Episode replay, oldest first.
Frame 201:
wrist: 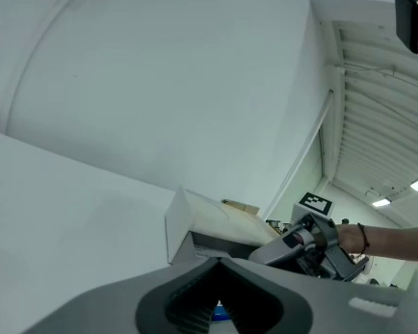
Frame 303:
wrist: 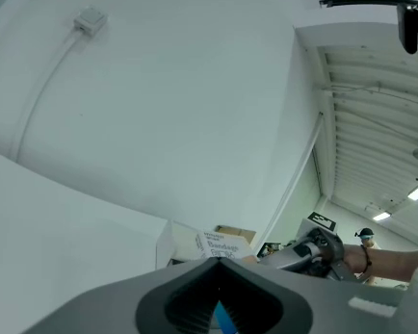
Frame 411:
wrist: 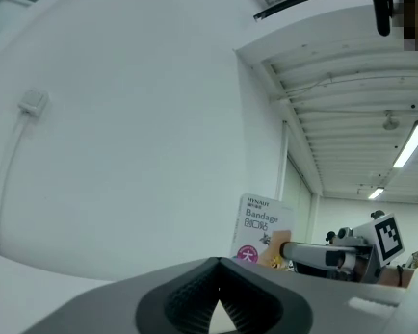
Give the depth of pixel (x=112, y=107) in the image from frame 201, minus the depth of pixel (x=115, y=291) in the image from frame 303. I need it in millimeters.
357 millimetres
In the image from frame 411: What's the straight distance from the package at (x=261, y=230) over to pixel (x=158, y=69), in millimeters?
802 millimetres
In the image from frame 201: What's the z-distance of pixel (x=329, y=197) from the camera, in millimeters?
3892 millimetres
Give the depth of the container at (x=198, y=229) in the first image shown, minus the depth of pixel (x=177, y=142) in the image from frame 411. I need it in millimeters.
-515 millimetres
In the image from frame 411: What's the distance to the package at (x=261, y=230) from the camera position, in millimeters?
181 millimetres
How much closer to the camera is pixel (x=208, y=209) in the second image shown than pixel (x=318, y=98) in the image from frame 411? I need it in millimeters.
677 millimetres
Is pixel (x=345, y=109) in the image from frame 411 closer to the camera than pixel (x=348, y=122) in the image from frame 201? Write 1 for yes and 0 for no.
1
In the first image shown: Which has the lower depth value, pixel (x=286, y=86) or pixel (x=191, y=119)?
pixel (x=191, y=119)
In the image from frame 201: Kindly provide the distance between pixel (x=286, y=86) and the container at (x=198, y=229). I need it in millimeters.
1072 millimetres
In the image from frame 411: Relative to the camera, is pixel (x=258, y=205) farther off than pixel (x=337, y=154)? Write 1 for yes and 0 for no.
0
